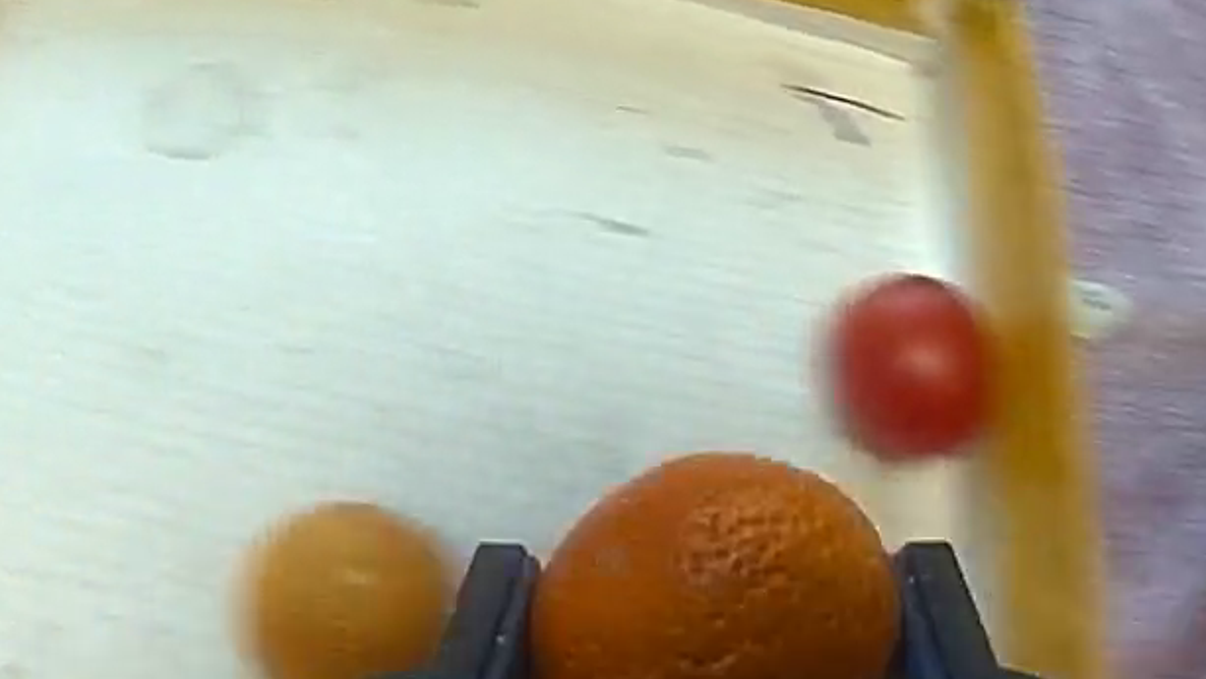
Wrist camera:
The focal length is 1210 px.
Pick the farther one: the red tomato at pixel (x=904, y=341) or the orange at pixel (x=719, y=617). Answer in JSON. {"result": "red tomato"}
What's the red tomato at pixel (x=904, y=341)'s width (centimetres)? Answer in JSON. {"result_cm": 2.8}
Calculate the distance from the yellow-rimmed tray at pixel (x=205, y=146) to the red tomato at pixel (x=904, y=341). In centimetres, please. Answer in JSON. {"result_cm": 13.5}
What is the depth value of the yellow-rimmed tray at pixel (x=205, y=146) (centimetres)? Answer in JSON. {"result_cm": 21.8}
